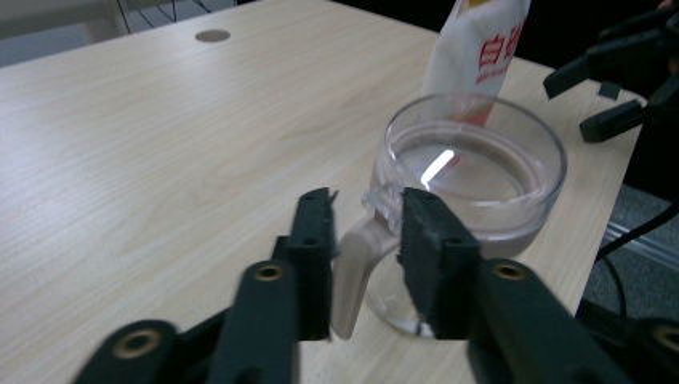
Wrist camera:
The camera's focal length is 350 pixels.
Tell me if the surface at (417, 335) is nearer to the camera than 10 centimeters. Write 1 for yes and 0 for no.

0

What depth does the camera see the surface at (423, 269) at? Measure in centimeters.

Close to 8.5 centimeters.

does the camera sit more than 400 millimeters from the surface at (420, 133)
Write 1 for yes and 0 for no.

0

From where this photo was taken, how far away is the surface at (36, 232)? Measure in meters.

0.231 meters or so.

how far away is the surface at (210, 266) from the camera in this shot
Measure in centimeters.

Approximately 22.1 centimeters.

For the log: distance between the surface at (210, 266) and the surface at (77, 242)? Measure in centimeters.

About 9.2 centimeters apart.

